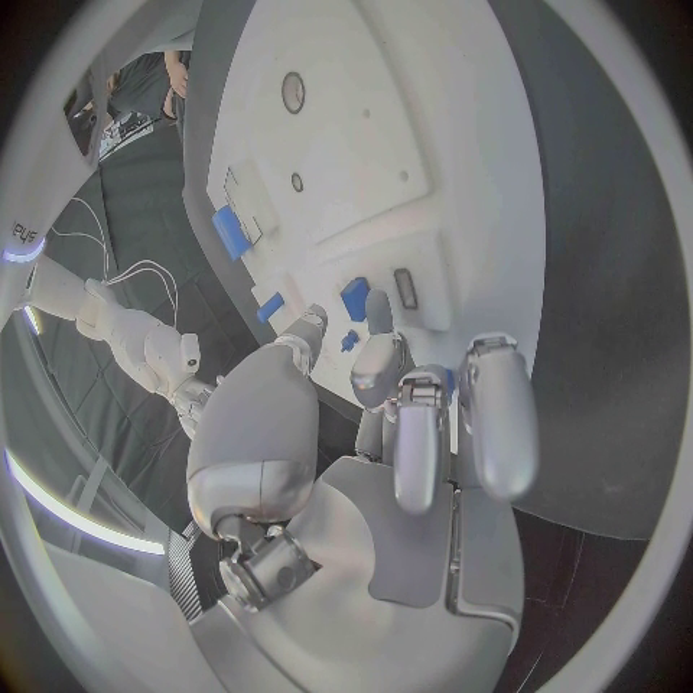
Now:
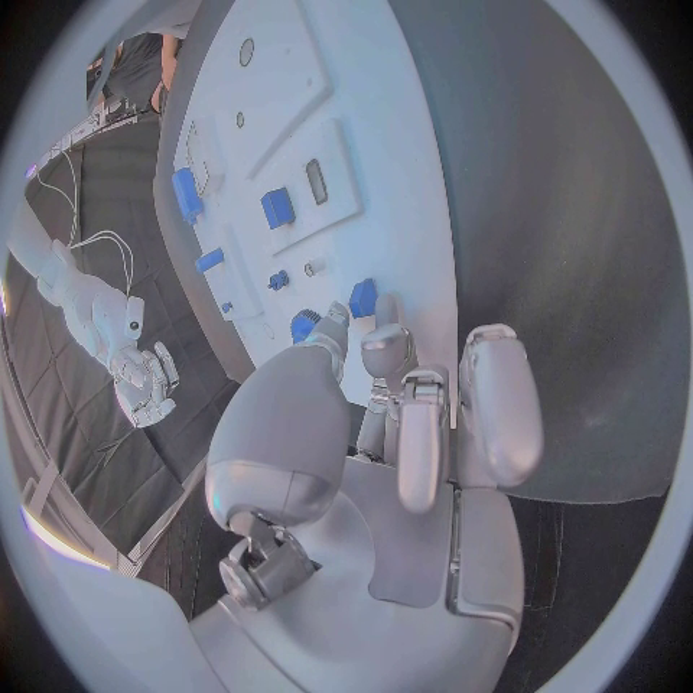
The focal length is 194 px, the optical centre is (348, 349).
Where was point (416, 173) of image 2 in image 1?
[513, 313]
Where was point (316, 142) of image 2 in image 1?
[409, 250]
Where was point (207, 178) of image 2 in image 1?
[259, 234]
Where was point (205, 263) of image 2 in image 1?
[266, 312]
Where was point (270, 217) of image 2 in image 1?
[352, 312]
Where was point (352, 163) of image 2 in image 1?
[448, 280]
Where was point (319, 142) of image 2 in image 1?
[413, 251]
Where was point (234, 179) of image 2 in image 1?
[292, 235]
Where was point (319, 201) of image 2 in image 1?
[408, 306]
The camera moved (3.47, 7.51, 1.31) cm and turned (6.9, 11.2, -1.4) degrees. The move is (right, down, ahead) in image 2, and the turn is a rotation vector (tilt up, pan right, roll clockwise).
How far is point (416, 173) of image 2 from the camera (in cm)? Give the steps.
Match in image 1: (513, 313)
Lens distortion: too large to triangulate
Estimated depth: about 8.7 cm
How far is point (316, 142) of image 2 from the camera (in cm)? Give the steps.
Match in image 1: (409, 250)
Lens distortion: too large to triangulate
Estimated depth: about 9.7 cm
